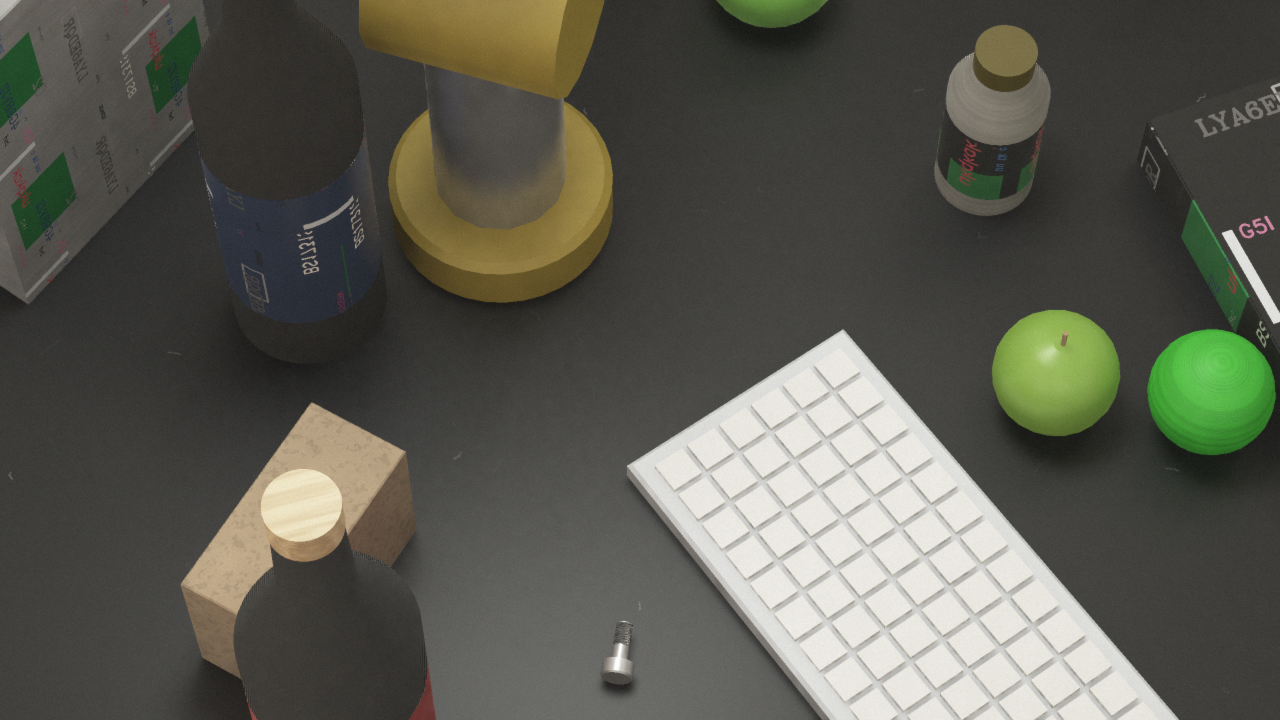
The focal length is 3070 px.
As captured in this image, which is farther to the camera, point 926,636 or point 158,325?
point 158,325

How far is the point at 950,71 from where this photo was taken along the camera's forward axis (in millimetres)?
1595

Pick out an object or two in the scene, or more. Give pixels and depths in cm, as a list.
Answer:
- ball [1211, 392]: 143.8 cm

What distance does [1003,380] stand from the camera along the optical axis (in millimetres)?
1461

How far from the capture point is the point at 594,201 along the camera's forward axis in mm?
1514

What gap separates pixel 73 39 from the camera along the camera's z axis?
1423 mm

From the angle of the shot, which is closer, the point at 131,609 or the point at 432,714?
the point at 432,714

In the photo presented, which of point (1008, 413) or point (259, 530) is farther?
point (1008, 413)

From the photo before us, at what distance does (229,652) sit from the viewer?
140.3 cm

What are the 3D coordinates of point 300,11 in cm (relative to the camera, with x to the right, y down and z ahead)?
(-14.7, -15.0, 132.6)

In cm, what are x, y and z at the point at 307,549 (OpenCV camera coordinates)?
(-12.3, 7.0, 113.3)

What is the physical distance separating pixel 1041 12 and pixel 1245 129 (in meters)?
0.14

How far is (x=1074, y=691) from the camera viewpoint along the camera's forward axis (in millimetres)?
1406

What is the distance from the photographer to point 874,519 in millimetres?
1449

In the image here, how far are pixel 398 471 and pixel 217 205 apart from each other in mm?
148

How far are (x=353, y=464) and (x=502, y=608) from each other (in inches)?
4.32

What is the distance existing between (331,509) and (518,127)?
34.5cm

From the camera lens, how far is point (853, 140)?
1.57 metres
